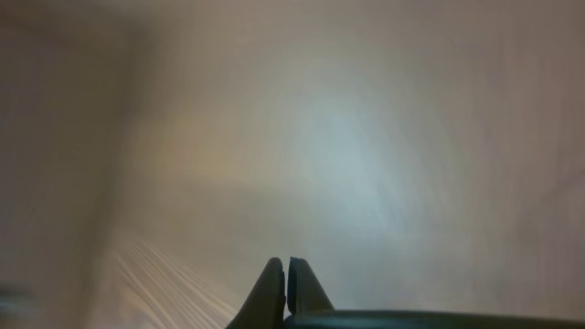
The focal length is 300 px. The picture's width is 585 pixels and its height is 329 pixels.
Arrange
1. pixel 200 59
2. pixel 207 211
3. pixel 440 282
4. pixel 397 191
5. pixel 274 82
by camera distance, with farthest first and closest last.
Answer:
pixel 200 59, pixel 207 211, pixel 274 82, pixel 397 191, pixel 440 282

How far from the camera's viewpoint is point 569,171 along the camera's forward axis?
0.155 metres

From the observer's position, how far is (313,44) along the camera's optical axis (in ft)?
1.008

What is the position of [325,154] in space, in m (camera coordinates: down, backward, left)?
(-0.008, -0.271, -0.033)

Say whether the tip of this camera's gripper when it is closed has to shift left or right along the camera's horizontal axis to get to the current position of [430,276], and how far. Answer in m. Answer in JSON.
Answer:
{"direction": "right", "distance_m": 0.092}

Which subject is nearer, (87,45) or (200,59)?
(200,59)

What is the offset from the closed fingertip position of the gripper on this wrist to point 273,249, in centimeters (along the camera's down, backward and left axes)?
(5.1, -20.1, 1.6)

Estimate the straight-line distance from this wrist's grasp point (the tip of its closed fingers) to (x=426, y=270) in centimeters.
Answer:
14.0

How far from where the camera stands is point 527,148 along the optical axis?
16.8 centimetres

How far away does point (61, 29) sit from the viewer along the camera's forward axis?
64.0 cm

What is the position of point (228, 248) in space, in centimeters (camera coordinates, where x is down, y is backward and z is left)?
(10.0, -35.1, 7.3)

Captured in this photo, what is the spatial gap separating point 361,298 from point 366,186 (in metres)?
0.085

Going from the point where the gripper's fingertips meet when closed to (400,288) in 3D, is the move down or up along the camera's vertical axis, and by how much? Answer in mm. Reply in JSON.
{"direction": "down", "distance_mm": 51}

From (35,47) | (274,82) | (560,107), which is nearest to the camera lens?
(560,107)

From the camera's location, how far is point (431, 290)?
19.0cm

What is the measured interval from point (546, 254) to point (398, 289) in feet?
0.288

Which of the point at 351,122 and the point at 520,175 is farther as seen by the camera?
the point at 351,122

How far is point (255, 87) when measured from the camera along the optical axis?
0.368 metres

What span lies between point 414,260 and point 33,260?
2.583 feet

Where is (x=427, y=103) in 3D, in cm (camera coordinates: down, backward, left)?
(-4.3, -21.3, -9.9)

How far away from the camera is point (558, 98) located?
163 mm

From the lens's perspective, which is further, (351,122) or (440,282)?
(351,122)

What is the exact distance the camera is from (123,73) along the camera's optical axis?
28.86 inches

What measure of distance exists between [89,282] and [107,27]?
61.2cm

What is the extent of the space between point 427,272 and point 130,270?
54.4 centimetres

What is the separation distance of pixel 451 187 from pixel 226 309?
271 millimetres

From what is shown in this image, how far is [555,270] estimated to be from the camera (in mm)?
152
